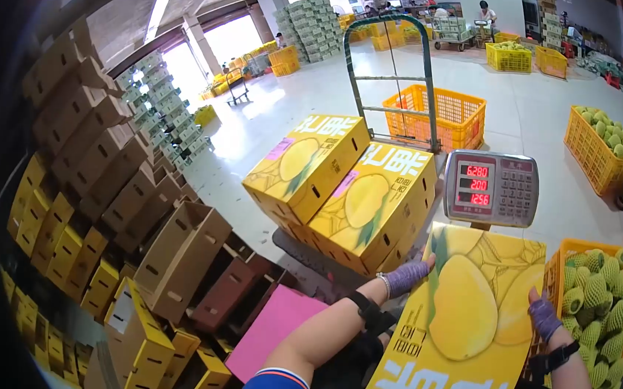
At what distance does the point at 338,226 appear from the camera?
65.8 cm

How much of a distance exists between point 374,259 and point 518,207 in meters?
0.412

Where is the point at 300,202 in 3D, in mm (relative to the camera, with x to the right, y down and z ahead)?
(-33, 23, 673)

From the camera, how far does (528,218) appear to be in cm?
33.6

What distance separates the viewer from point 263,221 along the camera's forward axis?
148.2cm

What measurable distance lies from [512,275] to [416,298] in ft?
0.673

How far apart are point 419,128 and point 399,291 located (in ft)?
3.665

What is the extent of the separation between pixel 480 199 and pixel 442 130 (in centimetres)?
84.8

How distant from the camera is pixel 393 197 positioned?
0.632 meters

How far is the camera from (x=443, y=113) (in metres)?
1.322

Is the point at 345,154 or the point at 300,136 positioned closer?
the point at 345,154

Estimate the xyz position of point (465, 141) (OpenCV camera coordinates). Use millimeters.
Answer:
(818, -294, 992)

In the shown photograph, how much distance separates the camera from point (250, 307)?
77.1cm

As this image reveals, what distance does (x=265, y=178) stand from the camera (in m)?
0.764

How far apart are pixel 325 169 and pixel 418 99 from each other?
119.3cm

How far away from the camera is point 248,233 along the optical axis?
1.401 metres

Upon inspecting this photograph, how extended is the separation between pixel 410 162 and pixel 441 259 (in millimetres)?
398

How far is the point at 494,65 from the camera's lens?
1665 millimetres

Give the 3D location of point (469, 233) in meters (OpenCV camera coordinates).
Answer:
(0.321, 0.082, 0.382)
